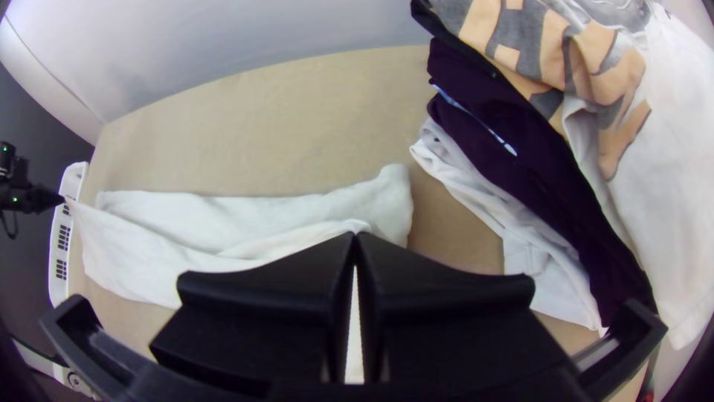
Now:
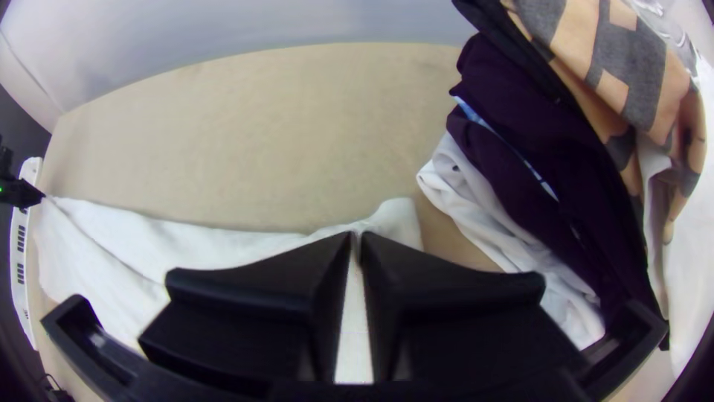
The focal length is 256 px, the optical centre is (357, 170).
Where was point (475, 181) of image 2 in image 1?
[452, 148]
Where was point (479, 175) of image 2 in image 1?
[453, 143]
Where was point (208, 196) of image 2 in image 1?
[251, 175]
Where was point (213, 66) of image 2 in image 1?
[250, 75]
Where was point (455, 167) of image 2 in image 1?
[436, 139]
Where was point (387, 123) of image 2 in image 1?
[391, 111]
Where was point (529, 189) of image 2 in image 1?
[493, 150]
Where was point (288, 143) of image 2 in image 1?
[314, 131]
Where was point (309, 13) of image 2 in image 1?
[329, 24]
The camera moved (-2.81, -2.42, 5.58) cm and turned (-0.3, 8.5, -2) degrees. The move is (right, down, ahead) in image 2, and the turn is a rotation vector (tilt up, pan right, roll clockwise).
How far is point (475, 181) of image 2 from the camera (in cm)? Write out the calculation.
Match in image 1: (452, 148)
Lens distortion: too large to triangulate
Depth ~ 15.4 cm
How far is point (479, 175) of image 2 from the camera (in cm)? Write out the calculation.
Match in image 1: (453, 143)
Lens distortion: too large to triangulate
Depth ~ 15.1 cm
